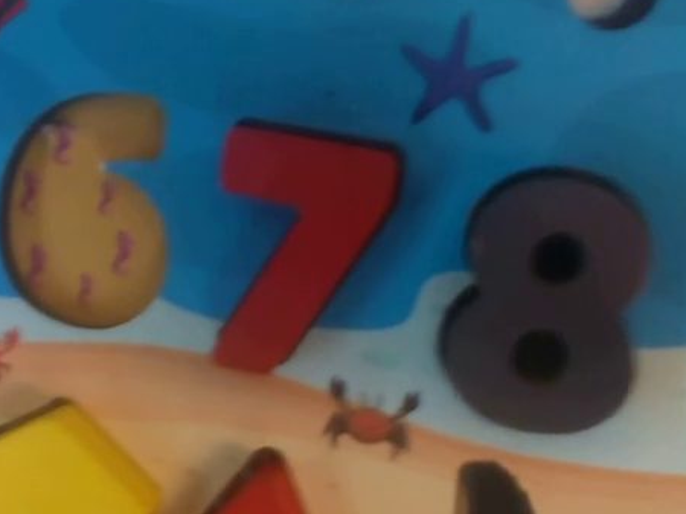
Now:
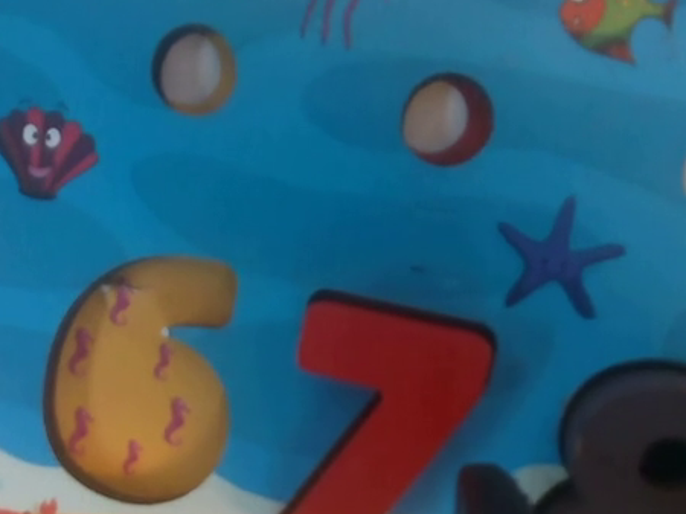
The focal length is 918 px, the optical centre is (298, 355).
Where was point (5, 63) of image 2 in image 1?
out of view
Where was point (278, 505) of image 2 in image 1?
[216, 323]
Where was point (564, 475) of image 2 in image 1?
[470, 279]
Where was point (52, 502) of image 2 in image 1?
[15, 330]
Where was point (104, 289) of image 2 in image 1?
[45, 130]
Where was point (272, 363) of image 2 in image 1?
[203, 192]
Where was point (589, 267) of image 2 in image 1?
[485, 82]
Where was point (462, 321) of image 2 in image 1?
[373, 140]
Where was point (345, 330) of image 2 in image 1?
[264, 153]
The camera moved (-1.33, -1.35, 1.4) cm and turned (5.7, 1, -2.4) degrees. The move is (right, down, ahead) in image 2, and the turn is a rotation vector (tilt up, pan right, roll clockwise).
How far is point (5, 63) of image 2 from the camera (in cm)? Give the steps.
Match in image 1: out of view, so can't triangulate
Depth ≈ 13.9 cm
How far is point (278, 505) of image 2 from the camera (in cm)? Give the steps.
Match in image 1: (216, 323)
Lens distortion: small
Without the rotation = (216, 323) rotated by (-5.7, -1, 2.4) degrees = (199, 411)
Disparity in y = 411 − 505 = -94 px
Pixels from centre = 411 − 355 = 56 px
Depth = (focal length × move down − pixels from centre × move ahead) ÷ disparity = (918 × (-1.35) − 56 × 1.4) ÷ (-94) = (-1239.3 − 78.4) ÷ (-94) = -1317.7 ÷ (-94) = 14.0 cm
